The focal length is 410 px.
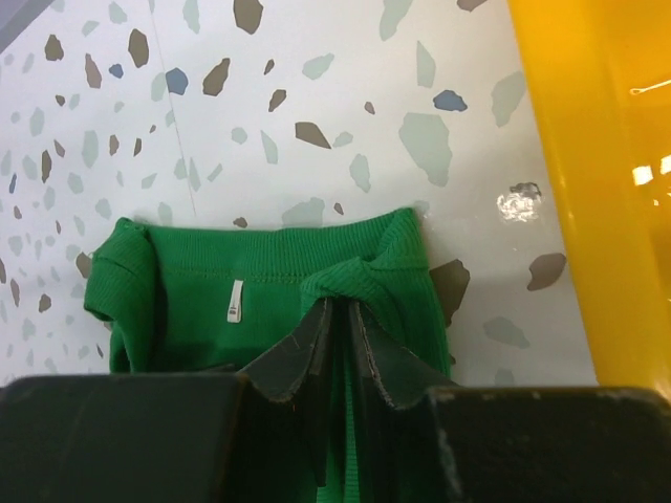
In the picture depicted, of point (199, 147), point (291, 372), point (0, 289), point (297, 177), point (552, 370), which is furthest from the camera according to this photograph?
point (0, 289)

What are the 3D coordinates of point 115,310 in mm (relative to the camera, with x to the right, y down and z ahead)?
(-101, 23, 181)

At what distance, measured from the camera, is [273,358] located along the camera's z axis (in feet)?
0.290

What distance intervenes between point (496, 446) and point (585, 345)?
11.3 cm

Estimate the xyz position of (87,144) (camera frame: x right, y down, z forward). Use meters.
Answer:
(-0.146, -0.065, 0.232)

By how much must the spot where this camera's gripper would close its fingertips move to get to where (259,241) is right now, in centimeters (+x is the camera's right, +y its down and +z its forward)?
(-3.4, -2.5, 2.2)

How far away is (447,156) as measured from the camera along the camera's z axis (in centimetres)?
13.7

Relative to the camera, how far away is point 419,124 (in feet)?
0.459

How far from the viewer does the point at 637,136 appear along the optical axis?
0.110 metres

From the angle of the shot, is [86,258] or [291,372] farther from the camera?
[86,258]

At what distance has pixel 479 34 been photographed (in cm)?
12.7

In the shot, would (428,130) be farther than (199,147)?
No

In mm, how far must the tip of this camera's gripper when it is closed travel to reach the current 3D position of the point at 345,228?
29

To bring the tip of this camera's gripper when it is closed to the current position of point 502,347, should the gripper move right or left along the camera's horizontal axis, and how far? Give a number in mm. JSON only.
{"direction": "right", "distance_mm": 54}

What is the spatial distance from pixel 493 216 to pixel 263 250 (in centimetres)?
9.0

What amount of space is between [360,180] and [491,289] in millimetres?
60

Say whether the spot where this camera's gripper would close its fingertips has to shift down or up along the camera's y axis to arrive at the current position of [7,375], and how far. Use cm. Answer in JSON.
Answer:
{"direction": "down", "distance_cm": 7.3}

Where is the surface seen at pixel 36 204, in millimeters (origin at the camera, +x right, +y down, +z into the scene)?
(-202, -35, 267)

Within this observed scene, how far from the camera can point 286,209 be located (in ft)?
0.559

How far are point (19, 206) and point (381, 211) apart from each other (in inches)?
10.55

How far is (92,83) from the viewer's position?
22.3 centimetres

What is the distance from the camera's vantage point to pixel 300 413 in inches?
2.54

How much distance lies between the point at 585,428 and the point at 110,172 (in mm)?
250

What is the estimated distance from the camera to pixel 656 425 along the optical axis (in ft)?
0.102

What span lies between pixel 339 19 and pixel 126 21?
4.93 inches

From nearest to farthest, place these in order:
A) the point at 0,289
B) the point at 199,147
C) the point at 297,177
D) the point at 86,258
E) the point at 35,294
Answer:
the point at 297,177 < the point at 199,147 < the point at 86,258 < the point at 35,294 < the point at 0,289

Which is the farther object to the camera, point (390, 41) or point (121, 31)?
point (121, 31)
